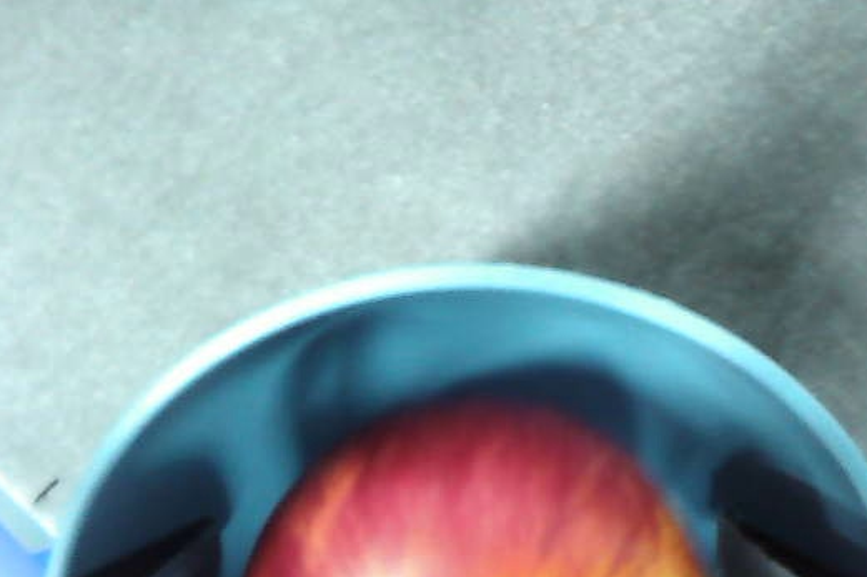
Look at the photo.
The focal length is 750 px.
[request] In the wrist camera, up or down from the end effector centerline, how far is the blue bowl near (227, 429)? A rough figure will do.
[reply] 23 mm up
[request] Do we move right or left to line up with the blue bowl near (227, 429)?
[reply] Left
[request] fingers to the apple near (478, 566) how far
A rough figure will do.
[reply] Roughly 43 mm
